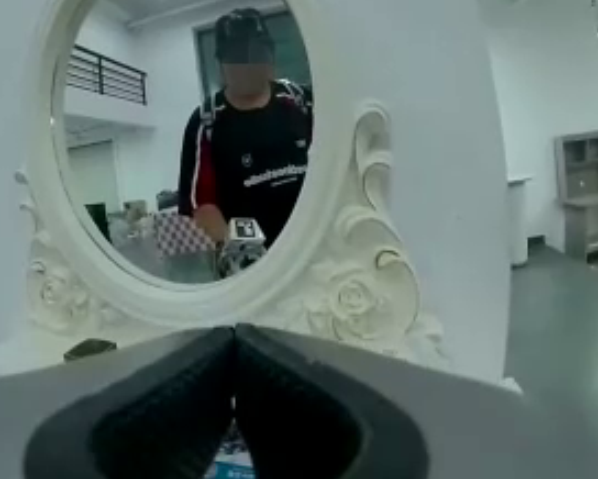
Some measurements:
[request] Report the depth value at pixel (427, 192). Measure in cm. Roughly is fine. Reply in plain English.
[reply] The z-distance from the camera to pixel (427, 192) is 44cm.
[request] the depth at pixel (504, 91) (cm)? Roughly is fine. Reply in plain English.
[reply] Pixel (504, 91) is at a depth of 286cm.
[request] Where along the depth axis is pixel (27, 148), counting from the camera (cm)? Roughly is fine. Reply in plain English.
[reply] The distance between the lens and pixel (27, 148) is 44cm.
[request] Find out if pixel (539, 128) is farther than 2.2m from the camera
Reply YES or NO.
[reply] YES
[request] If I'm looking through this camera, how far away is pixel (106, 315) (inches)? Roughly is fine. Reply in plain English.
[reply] The z-distance from the camera to pixel (106, 315) is 20in.
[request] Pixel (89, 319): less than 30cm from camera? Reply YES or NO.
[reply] NO
